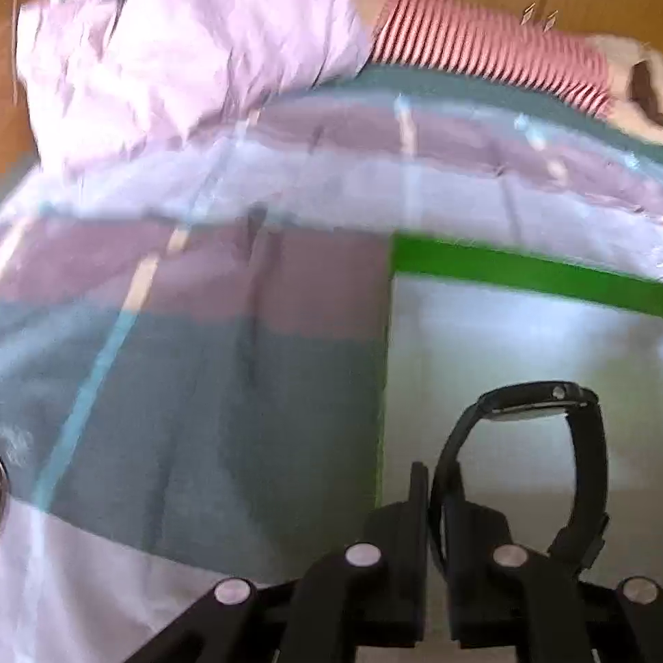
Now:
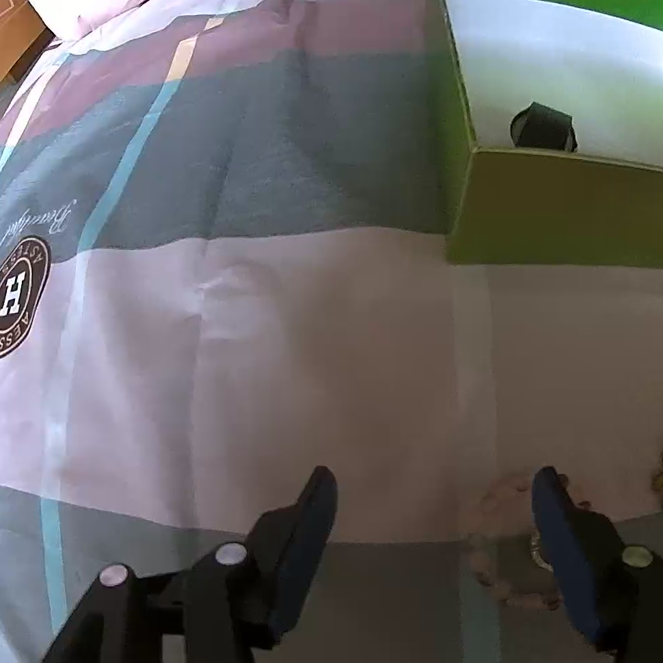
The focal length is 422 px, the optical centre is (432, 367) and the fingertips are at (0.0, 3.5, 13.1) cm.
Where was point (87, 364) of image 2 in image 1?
[50, 618]
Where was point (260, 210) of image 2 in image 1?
[200, 539]
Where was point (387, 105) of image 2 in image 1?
[330, 417]
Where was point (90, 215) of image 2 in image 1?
[45, 464]
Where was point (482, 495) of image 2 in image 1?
out of view
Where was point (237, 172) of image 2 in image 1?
[178, 485]
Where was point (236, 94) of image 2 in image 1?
[185, 366]
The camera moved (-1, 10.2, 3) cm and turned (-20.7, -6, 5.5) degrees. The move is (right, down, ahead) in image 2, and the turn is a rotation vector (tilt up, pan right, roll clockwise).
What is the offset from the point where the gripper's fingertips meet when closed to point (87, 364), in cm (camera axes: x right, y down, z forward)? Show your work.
In image 1: (50, 618)
Lens distortion: too large to triangulate
Depth: about 15.5 cm
Right of the camera: about -16.9 cm
Down from the camera: about -0.1 cm
Offset = (right, down, depth) - fingertips = (-16.9, -0.1, 15.5) - (0.0, 3.5, 13.1) = (-16.9, -3.6, 2.4) cm
Would the fingertips close on that exact spot? no
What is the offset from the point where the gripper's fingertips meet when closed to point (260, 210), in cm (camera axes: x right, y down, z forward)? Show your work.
In image 1: (200, 539)
Lens distortion: too large to triangulate
Depth: about 18.1 cm
Right of the camera: about -8.3 cm
Down from the camera: about -7.5 cm
Offset = (right, down, depth) - fingertips = (-8.3, -7.5, 18.1) - (0.0, 3.5, 13.1) = (-8.3, -11.0, 5.0) cm
Would the fingertips close on that exact spot? no
